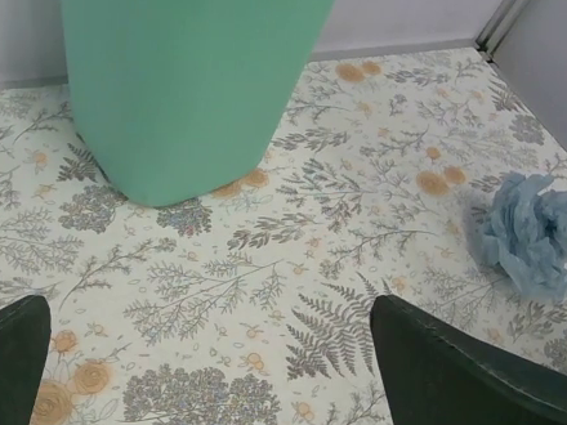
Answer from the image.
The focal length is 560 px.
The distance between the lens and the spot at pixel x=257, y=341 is 50 cm.
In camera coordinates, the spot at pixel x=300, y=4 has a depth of 42 cm.
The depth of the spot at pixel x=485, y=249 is 62 cm.
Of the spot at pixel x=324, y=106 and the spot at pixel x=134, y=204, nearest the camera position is the spot at pixel x=134, y=204.
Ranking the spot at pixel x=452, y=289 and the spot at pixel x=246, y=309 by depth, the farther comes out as the spot at pixel x=452, y=289.
